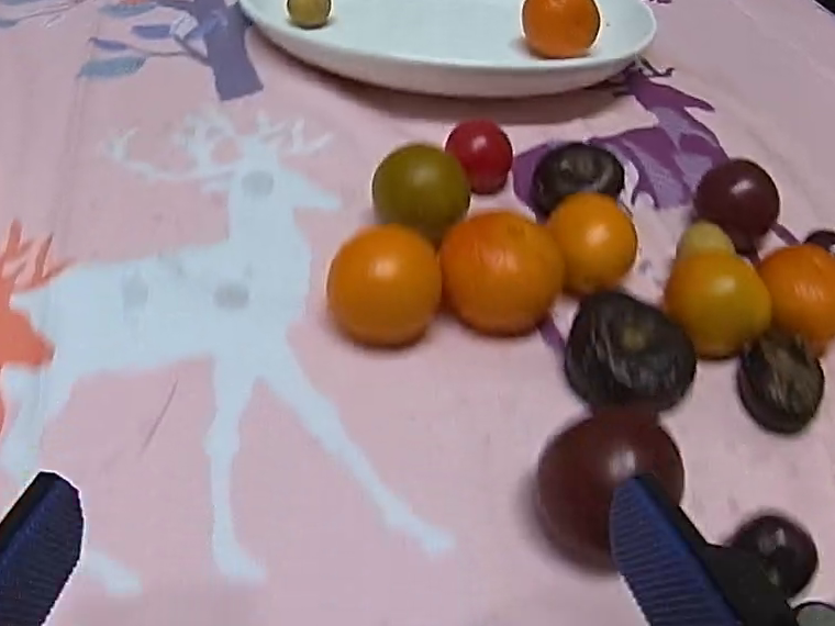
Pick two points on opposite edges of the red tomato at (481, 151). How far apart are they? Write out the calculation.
True size ≈ 3.2 cm
Edges: (463, 122), (504, 185)
Size in the image = √((504 − 463)² + (185 − 122)²) = 75 px
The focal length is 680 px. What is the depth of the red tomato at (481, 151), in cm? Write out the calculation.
Depth = focal length × true size / size in the image = 680 × 3.2 / 75 = 29.0 cm
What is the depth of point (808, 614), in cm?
6.4
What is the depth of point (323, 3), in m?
0.370
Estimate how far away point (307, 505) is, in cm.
18.4
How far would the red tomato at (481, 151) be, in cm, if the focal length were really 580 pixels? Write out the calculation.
Depth = focal length × true size / size in the image = 580 × 3.2 / 75 = 24.7 cm
